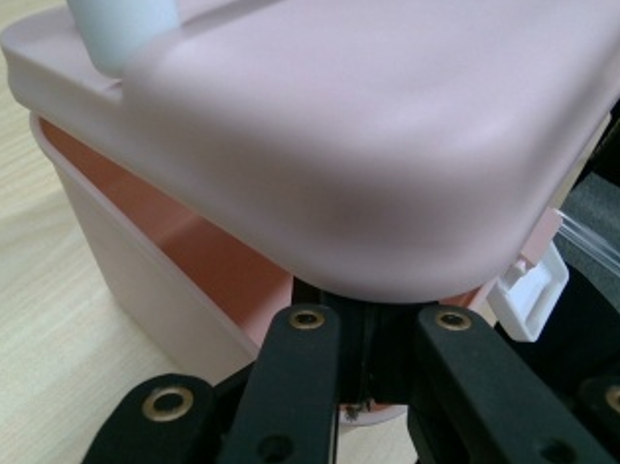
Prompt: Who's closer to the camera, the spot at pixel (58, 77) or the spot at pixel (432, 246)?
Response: The spot at pixel (432, 246).

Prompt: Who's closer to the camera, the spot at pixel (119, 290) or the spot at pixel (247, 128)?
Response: The spot at pixel (247, 128).

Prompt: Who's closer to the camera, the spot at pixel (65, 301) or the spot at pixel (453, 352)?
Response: The spot at pixel (453, 352).

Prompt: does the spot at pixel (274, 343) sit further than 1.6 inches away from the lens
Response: yes

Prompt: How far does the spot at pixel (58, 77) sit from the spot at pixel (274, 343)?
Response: roughly 2.9 inches

